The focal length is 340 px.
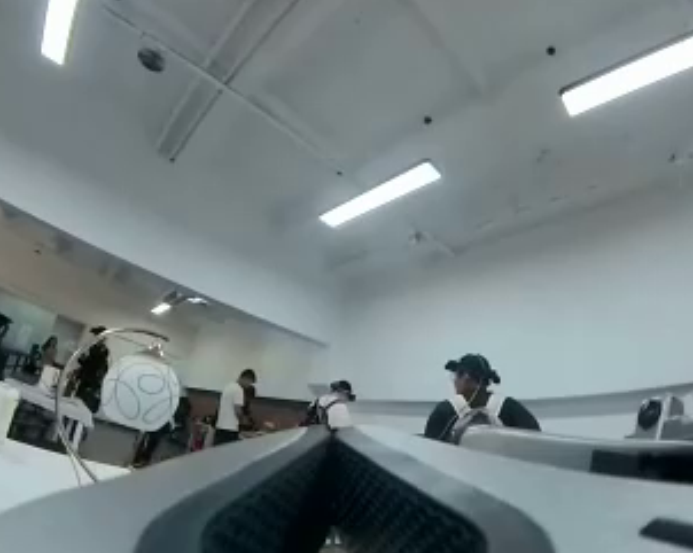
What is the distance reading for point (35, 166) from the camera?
7.875 feet

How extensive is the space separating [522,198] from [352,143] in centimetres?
170.3

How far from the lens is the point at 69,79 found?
2.616m

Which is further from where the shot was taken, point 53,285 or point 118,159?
point 53,285

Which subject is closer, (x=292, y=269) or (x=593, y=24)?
(x=593, y=24)

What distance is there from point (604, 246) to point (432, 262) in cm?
182.2

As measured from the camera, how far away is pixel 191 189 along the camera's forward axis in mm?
3505

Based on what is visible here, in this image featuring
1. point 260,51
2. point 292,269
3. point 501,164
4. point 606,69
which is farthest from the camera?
point 292,269

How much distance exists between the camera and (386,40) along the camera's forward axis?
2130mm

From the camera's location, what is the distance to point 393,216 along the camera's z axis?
3.773 metres

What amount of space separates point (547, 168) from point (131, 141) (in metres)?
4.025

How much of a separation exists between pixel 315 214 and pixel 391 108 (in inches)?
66.73

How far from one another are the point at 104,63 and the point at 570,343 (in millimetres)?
4823

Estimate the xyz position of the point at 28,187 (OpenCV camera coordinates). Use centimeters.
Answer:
(-281.0, -77.5, 234.1)

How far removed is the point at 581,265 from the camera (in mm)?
2773

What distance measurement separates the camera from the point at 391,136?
112.57 inches

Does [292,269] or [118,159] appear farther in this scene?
[292,269]

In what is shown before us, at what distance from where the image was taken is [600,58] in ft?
6.026

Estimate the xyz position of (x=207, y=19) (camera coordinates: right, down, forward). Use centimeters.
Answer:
(-104.0, -194.5, 212.9)

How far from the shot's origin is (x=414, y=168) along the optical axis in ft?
7.944

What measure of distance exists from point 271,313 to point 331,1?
123.47 inches

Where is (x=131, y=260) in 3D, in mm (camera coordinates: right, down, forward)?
(-2020, -141, 2940)

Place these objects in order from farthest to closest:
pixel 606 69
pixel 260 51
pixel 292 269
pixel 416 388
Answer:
pixel 292 269
pixel 416 388
pixel 260 51
pixel 606 69
